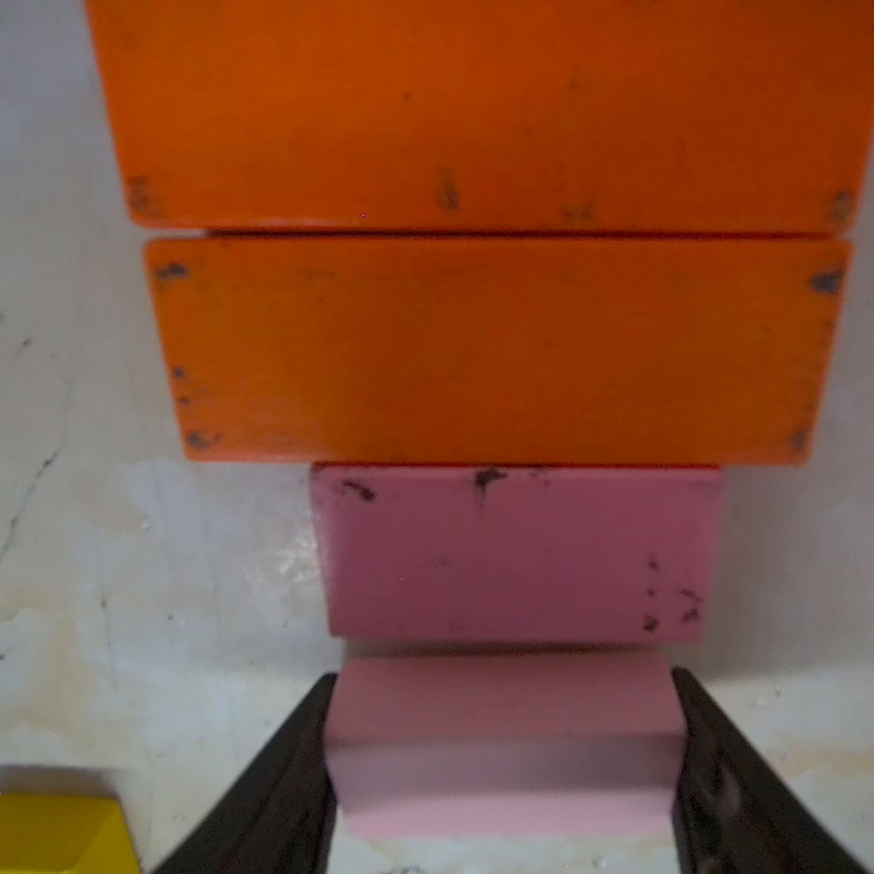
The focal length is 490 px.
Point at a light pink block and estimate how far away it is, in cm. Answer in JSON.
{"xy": [505, 744], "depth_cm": 8.1}
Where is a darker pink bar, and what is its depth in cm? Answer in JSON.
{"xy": [515, 557], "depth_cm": 7.7}
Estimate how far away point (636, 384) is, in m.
0.068
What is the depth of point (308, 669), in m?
0.102
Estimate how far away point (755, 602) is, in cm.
9.7
